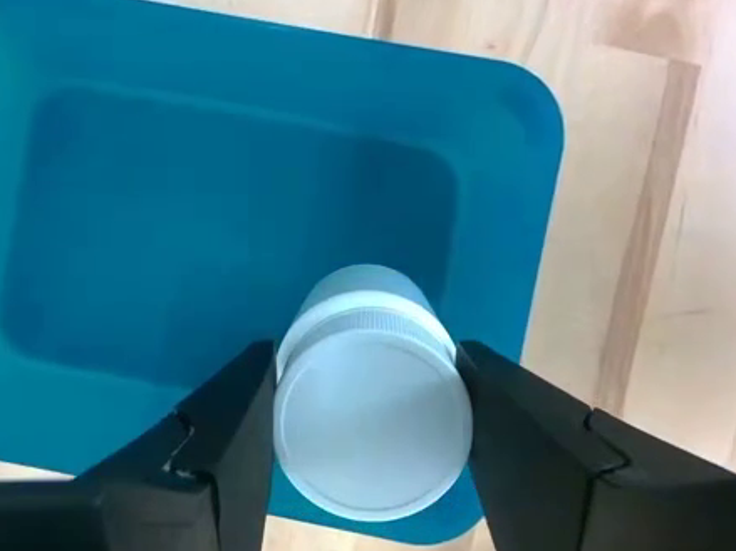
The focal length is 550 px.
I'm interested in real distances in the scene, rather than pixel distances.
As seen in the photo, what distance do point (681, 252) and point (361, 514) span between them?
0.177 metres

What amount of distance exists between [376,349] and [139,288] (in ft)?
0.460

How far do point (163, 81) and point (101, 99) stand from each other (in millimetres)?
32

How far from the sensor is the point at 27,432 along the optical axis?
153 millimetres

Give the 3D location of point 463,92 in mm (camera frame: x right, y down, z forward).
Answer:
(26, -51, 155)

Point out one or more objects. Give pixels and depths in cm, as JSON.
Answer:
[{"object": "white pill bottle", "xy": [373, 406], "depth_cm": 9.5}, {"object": "cap", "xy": [294, 419], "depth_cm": 9.4}]

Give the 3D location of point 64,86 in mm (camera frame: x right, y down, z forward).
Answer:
(-114, -71, 196)

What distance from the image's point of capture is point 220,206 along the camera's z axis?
0.672ft

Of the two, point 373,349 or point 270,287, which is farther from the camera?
point 270,287

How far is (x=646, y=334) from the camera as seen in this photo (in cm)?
21.7

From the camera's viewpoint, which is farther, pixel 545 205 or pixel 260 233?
pixel 260 233

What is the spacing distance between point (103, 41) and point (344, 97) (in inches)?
3.00

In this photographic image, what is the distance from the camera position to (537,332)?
0.702 ft

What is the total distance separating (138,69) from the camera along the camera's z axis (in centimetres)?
17.9

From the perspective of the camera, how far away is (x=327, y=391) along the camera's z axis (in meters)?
0.095

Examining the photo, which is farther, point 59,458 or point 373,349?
point 59,458

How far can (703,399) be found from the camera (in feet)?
0.716

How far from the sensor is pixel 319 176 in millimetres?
207
